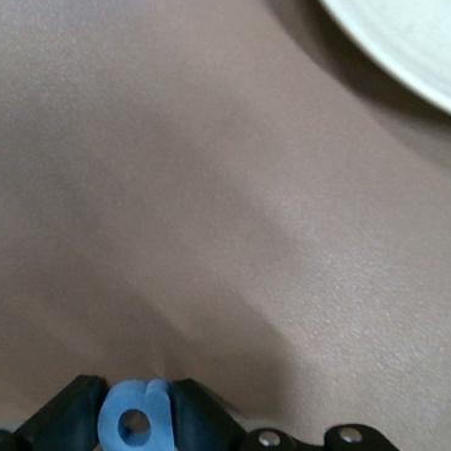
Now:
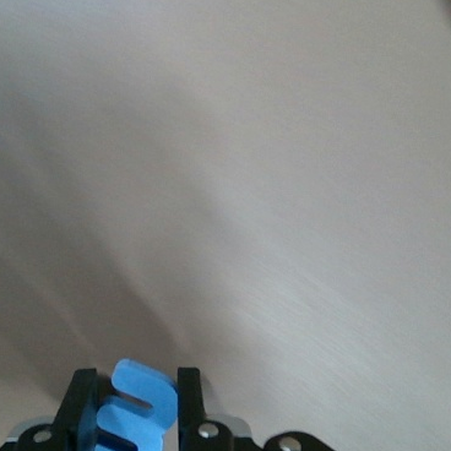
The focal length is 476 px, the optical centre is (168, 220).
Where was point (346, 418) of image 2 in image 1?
out of view
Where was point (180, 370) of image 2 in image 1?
on the gripper
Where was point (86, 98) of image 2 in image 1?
out of view
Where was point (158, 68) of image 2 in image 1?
out of view
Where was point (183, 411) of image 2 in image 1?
on the gripper
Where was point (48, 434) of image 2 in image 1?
on the gripper
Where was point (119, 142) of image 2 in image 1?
out of view
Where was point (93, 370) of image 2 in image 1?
on the gripper
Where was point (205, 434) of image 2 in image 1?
on the gripper
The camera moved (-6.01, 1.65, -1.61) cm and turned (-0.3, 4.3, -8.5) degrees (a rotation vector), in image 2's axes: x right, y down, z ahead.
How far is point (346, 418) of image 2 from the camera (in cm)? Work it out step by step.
In image 1: out of view, so can't triangulate
Estimated depth ~ 16.7 cm
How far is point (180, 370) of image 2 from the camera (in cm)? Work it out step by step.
In image 1: it moves with the camera, so can't triangulate
Estimated depth ~ 15.6 cm
